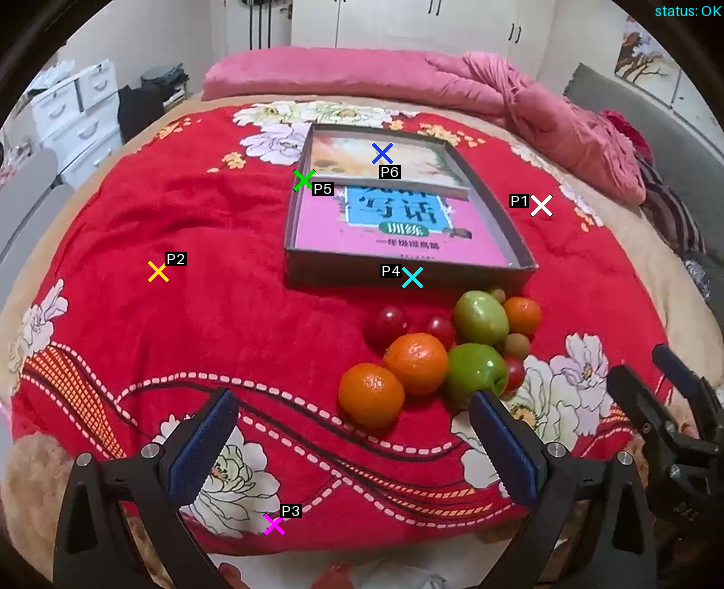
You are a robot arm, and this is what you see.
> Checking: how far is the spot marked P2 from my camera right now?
205 mm.
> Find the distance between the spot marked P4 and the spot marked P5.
180 mm.
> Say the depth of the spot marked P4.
218 mm.
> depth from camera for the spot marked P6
356 mm.
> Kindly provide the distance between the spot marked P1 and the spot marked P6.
259 mm.
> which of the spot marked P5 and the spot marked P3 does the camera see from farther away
The spot marked P5.
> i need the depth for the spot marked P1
345 mm.
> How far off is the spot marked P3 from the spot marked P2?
225 mm.
